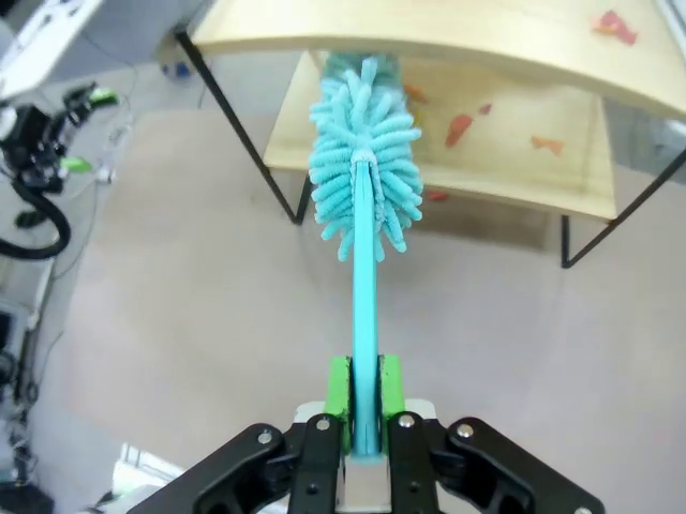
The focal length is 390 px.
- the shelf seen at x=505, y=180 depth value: 36.8 cm.
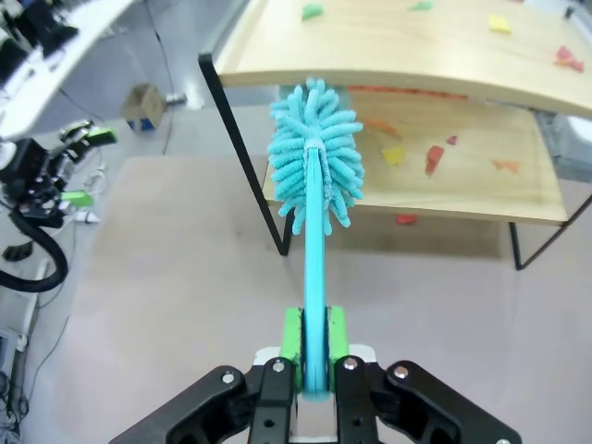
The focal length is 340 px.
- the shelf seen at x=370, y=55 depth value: 22.3 cm.
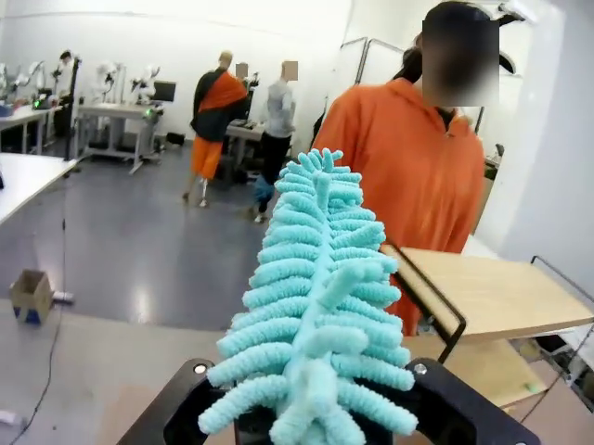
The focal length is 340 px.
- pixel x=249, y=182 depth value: 432.4 cm.
